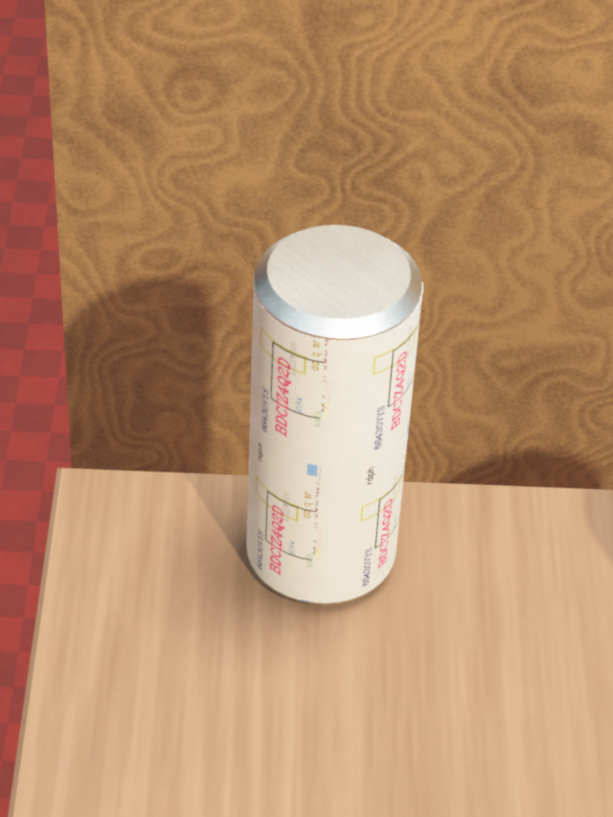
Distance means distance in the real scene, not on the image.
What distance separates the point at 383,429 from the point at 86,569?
0.13m

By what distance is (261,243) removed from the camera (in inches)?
33.44

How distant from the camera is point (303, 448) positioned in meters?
0.68

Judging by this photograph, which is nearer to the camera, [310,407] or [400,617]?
[310,407]

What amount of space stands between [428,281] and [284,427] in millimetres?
199

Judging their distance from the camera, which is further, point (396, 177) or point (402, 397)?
point (396, 177)

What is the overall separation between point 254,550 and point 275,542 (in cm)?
1.8

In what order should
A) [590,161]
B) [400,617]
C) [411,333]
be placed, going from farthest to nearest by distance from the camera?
[590,161] > [400,617] > [411,333]

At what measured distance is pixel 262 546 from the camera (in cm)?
72.9

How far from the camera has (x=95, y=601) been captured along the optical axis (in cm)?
73.7

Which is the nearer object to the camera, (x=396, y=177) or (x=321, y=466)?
(x=321, y=466)

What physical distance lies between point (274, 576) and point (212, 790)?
84mm

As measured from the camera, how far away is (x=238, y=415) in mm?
918

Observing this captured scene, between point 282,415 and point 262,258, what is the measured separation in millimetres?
50

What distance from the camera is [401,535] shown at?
764mm

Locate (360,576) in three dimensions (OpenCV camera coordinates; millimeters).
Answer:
(19, 58, 729)

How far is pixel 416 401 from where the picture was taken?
0.91 m

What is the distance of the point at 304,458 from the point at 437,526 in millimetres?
99

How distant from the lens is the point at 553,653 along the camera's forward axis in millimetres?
728

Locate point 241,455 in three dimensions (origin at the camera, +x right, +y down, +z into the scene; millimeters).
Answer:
(-29, 21, 935)

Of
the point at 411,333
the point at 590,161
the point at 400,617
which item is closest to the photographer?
the point at 411,333

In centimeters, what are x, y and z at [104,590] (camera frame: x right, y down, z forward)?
(-7.0, 6.4, 74.1)

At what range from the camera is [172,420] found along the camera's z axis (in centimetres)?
92.1
